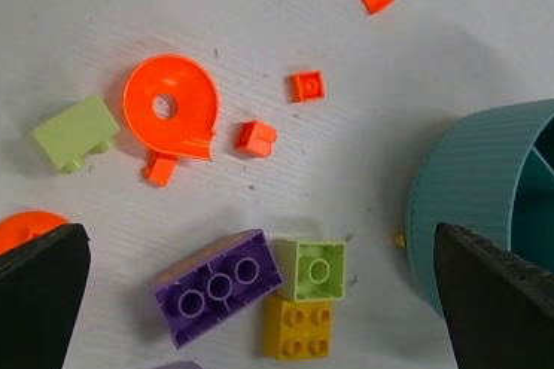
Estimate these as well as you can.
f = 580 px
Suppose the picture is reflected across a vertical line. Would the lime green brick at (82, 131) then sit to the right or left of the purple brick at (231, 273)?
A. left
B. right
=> B
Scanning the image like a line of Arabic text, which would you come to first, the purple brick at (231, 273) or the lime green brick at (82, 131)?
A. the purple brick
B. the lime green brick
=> A
